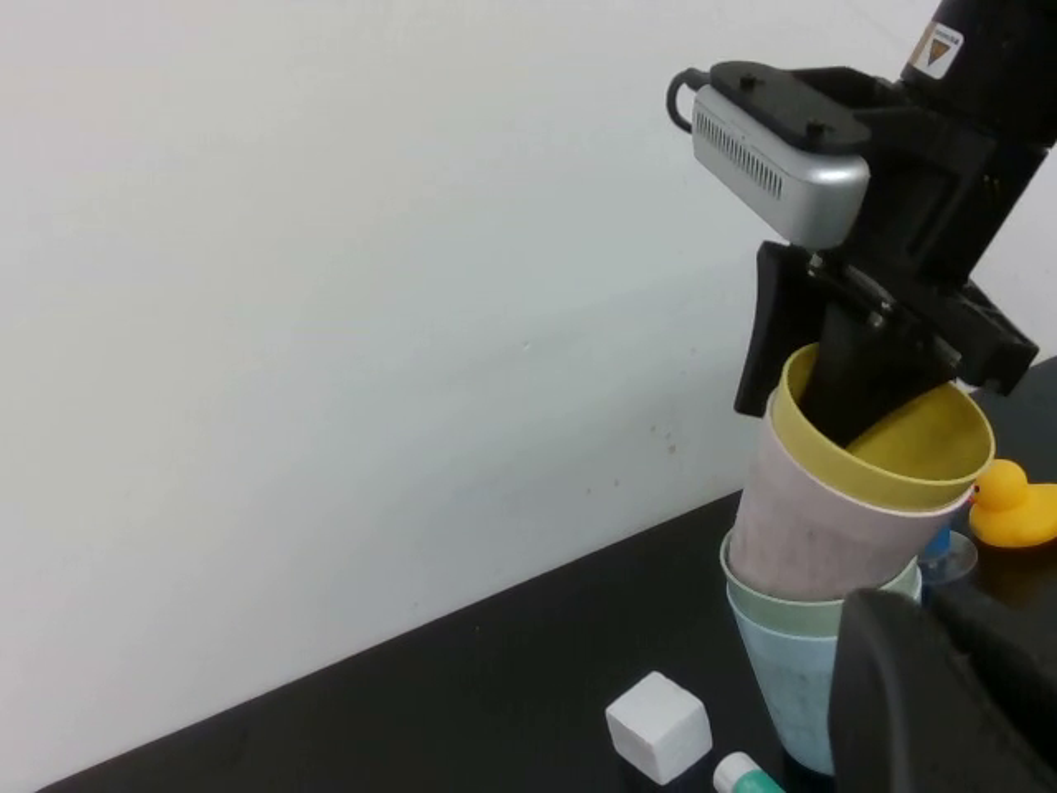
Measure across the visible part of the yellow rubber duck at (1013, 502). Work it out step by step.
Actual size ~ 4.8 cm
Opposite edges: (1013, 463), (1013, 547)
Size in the image = 547 - 463 = 84 px
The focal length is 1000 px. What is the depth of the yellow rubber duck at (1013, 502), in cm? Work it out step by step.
Distance = focal length * actual size / size in the image = 1000 * 4.8 / 84 = 57.1 cm
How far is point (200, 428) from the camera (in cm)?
55.9
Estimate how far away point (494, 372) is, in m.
0.616
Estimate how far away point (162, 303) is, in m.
0.534
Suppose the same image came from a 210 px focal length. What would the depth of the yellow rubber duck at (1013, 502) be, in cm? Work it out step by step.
Distance = focal length * actual size / size in the image = 210 * 4.8 / 84 = 12.0 cm
